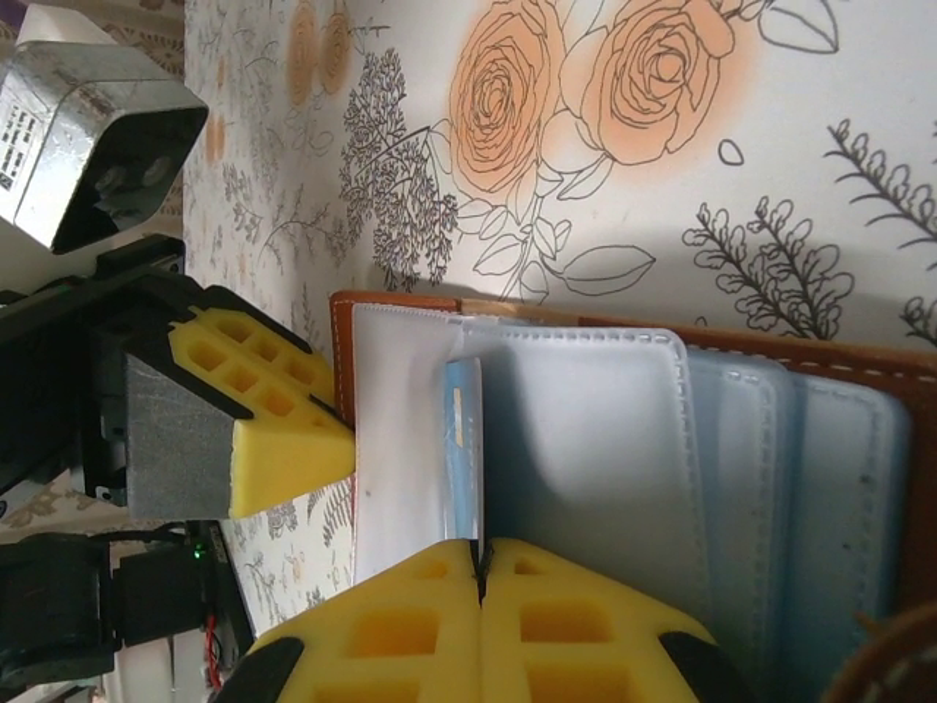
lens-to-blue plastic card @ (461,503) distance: 0.104 metres
